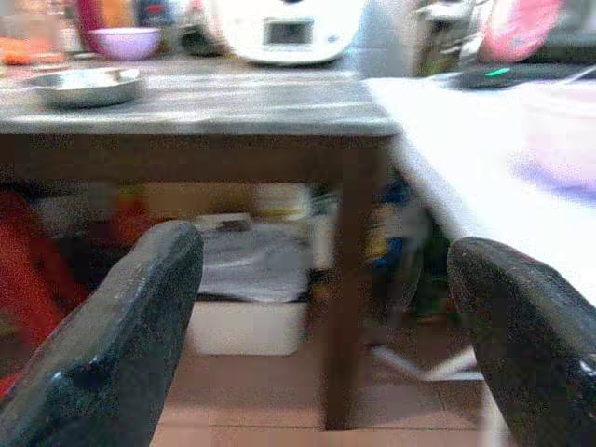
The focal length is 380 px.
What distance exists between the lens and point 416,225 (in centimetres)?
88.6

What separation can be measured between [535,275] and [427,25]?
1010 mm

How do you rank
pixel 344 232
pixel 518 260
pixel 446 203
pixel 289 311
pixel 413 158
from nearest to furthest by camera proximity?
pixel 518 260 → pixel 446 203 → pixel 413 158 → pixel 344 232 → pixel 289 311

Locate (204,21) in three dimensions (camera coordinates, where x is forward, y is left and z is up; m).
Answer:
(0.959, 0.244, 0.511)

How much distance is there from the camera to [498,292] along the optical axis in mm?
79

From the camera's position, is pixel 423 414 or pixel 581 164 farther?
pixel 423 414

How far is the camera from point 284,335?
0.97 meters

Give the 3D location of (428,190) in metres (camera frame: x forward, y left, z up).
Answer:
(0.367, -0.125, 0.031)

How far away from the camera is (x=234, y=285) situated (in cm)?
89.1

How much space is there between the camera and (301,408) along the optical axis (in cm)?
88.7

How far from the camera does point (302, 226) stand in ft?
3.48

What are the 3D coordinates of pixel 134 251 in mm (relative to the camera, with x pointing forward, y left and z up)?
(81, 36, -6)

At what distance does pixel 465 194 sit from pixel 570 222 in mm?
72

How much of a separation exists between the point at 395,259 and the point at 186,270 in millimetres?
842

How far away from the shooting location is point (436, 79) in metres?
0.72

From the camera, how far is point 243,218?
39.53 inches

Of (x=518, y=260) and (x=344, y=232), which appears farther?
(x=344, y=232)

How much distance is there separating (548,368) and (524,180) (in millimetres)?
285

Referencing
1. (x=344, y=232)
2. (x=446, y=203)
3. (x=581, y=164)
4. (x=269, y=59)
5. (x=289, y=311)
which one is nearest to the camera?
(x=581, y=164)

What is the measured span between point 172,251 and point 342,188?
452 mm

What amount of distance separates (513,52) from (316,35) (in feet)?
1.23

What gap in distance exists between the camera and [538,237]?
22.7cm

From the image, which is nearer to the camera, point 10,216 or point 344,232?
point 344,232
